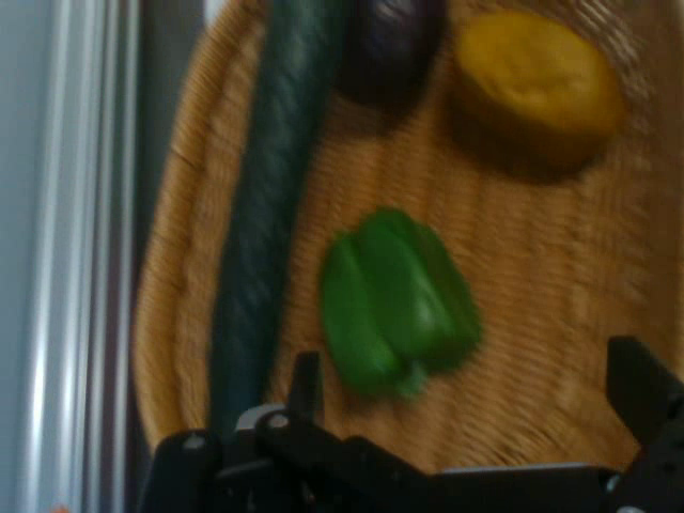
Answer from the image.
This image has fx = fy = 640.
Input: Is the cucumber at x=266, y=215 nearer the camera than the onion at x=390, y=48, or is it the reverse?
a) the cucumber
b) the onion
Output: a)
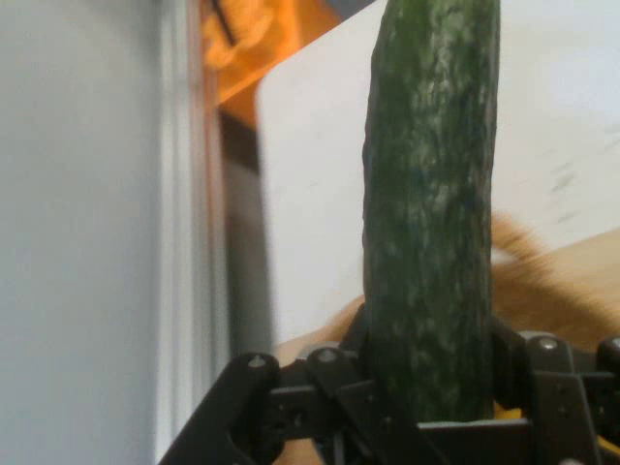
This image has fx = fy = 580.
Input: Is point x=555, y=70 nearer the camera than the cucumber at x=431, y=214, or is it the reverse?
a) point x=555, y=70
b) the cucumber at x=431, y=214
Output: b)
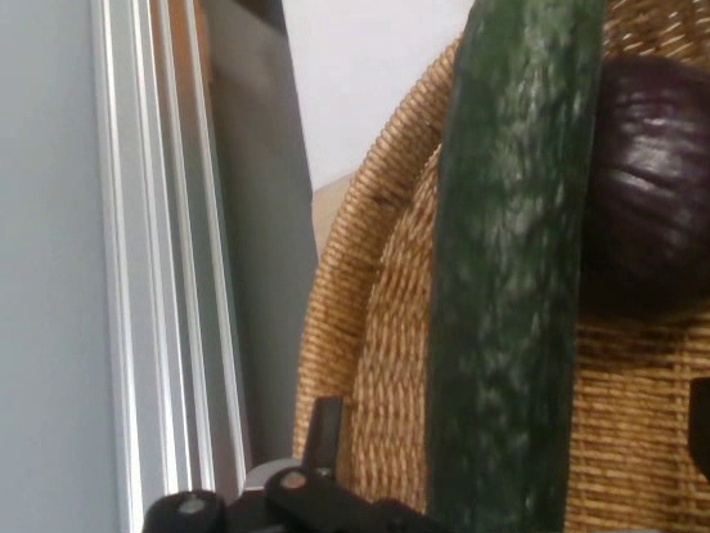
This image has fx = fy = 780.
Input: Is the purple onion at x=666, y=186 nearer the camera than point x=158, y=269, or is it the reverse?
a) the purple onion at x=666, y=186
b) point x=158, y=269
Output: a)
